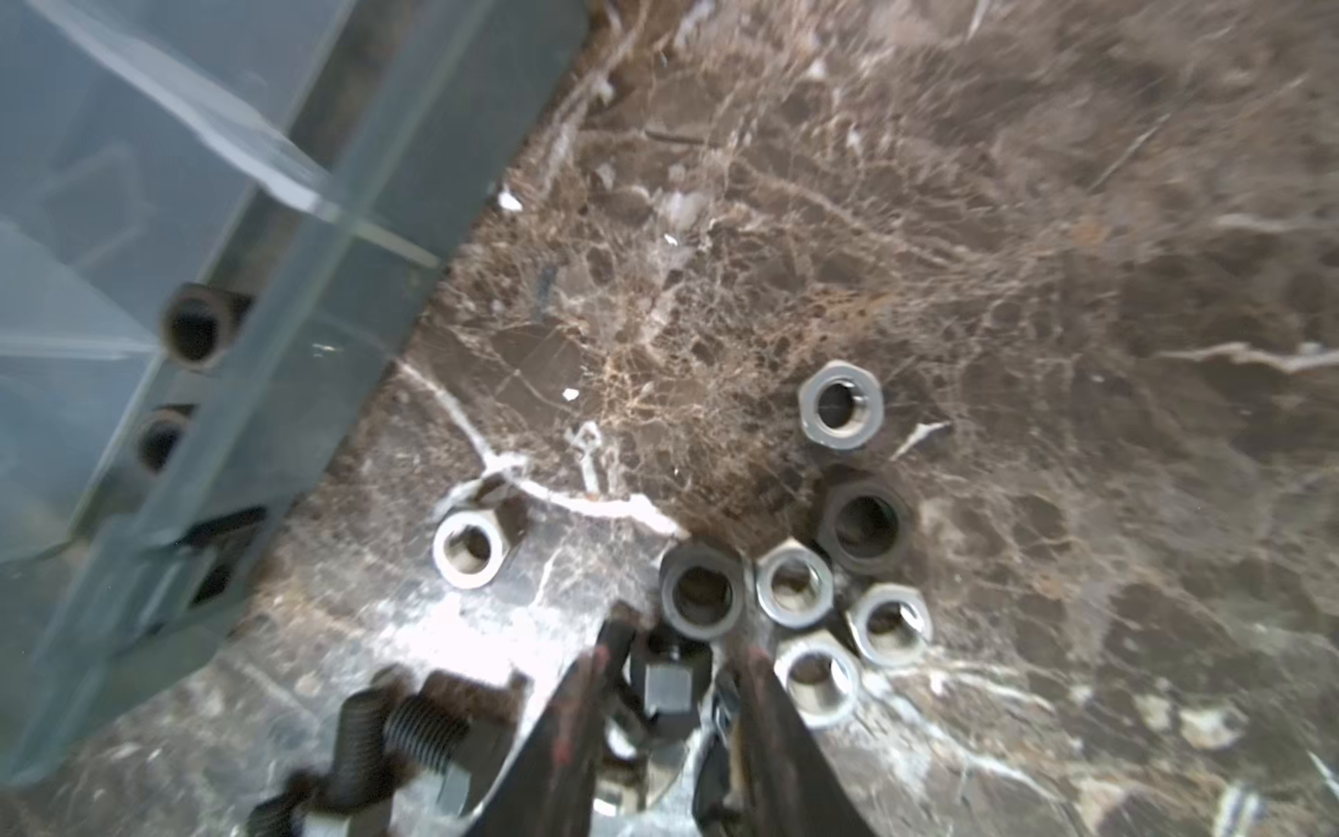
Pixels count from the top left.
[INFO] the silver nut at (853, 390) width, estimated: 22 mm
[INFO] the black nut at (867, 524) width, estimated: 24 mm
[INFO] distance camera to the silver nut at (853, 390): 130 mm
